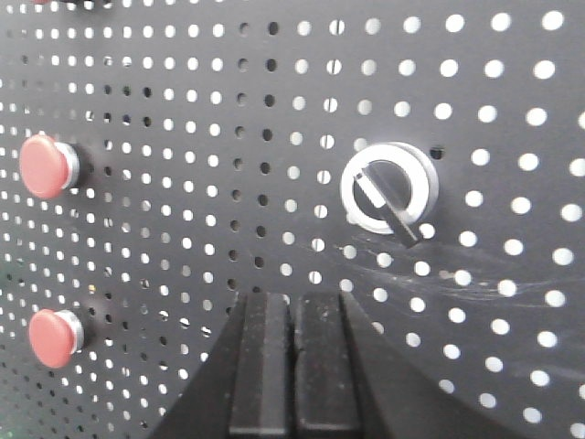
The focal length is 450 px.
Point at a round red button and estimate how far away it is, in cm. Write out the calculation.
Location: (51, 337)
Opposite edges: (38, 311), (65, 364)
Apparent span = sqrt((65 - 38)^2 + (364 - 311)^2) = 59 px
Actual span: about 3.8 cm
Distance = focal length * actual span / apparent span = 450 * 3.8 / 59 = 29.0 cm
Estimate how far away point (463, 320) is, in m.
0.179
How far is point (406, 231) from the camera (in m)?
0.163
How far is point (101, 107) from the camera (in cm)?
26.6
